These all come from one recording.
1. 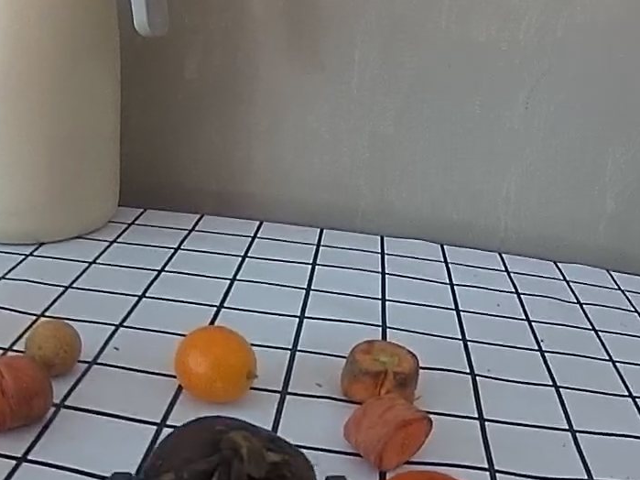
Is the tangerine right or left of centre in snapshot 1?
left
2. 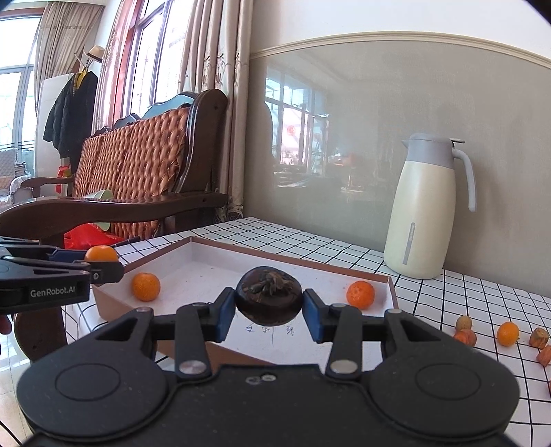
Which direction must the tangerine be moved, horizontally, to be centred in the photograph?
right
